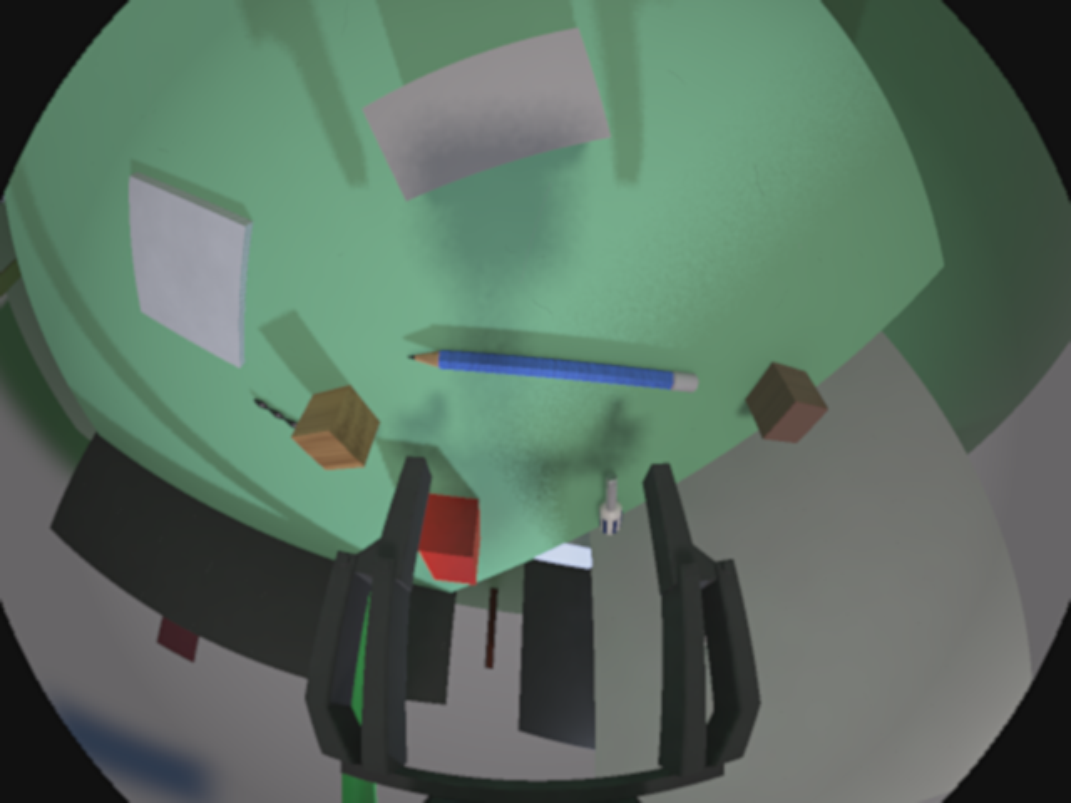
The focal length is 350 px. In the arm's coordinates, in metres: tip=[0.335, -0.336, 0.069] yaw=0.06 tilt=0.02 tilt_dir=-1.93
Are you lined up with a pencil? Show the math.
Pencil: at (558, 368)
Going straight down, the gripper lands at: (540, 375)
Gap right in the picture ≈ 0.008 m
Gap up in the picture ≈ 0.007 m
Picture right, in the arm's axes = (cos(yaw), sin(yaw)) = (cos(0.06), sin(0.06)) = (0.998, 0.060)
Picture up, in the arm's axes = (-sin(yaw), cos(yaw)) = (-0.060, 0.998)
Move = gap right * picture right + gap up * picture up = 0.008 * (0.998, 0.060) + 0.007 * (-0.060, 0.998) = (0.008, 0.007) m
Goal = tip + move = (0.335, -0.336) + (0.008, 0.007) = (0.343, -0.329) m
Distance to move = sqrt(0.008^2 + 0.007^2) = 0.011 m
Lined up (within 0.02 m)? 0.011 < 0.02, so yes
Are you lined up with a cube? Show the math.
Cube: at (785, 404)
Going straight down, the gripper lands at: (540, 375)
Gap right in the picture ≈ 0.128 m
Gap up in the picture ≈ 0.007 m (as if seen from straight overhead; perspective puts the point's pixel below the landing spot)
Picture right, in the arm's axes = (cos(yaw), sin(yaw)) = (cos(0.06), sin(0.06)) = (0.998, 0.060)
Picture up, in the arm's axes = (-sin(yaw), cos(yaw)) = (-0.060, 0.998)
Move = gap right * picture right + gap up * picture up = 0.128 * (0.998, 0.060) + 0.007 * (-0.060, 0.998) = (0.127, 0.015) m
Goal = tip + move = (0.335, -0.336) + (0.127, 0.015) = (0.462, -0.321) m
Distance to move = sqrt(0.127^2 + 0.015^2) = 0.128 m
Lined up (within 0.02 m)? 0.128 >= 0.02, so no
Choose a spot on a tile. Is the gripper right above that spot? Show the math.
Tile: at (189, 265)
Going straight down, the gripper lands at: (540, 375)
Gap right in the picture ≈ -0.189 m
Gap up in the picture ≈ 0.078 m
Picture right, in the arm's axes = (cos(yaw), sin(yaw)) = (cos(0.06), sin(0.06)) = (0.998, 0.060)
Picture up, in the arm's axes = (-sin(yaw), cos(yaw)) = (-0.060, 0.998)
Move = gap right * picture right + gap up * picture up = -0.189 * (0.998, 0.060) + 0.078 * (-0.060, 0.998) = (-0.193, 0.067) m
Goal = tip + move = (0.335, -0.336) + (-0.193, 0.067) = (0.142, -0.269) m
Distance to move = sqrt((-0.193)^2 + 0.067^2) = 0.204 m
Lined up (within 0.02 m)? 0.204 >= 0.02, so no
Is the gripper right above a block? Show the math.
Block: at (337, 429)
Going straight down, the gripper lands at: (540, 375)
Gap right in the picture ≈ -0.109 m
Gap up in the picture ≈ -0.020 m
Picture right, in the arm's axes = (cos(yaw), sin(yaw)) = (cos(0.06), sin(0.06)) = (0.998, 0.060)
Picture up, in the arm's axes = (-sin(yaw), cos(yaw)) = (-0.060, 0.998)
Move = gap right * picture right + gap up * picture up = -0.109 * (0.998, 0.060) + (-0.020) * (-0.060, 0.998) = (-0.108, -0.027) m
Goal = tip + move = (0.335, -0.336) + (-0.108, -0.027) = (0.227, -0.363) m
Distance to move = sqrt((-0.108)^2 + (-0.027)^2) = 0.111 m
Lined up (within 0.02 m)? 0.111 >= 0.02, so no
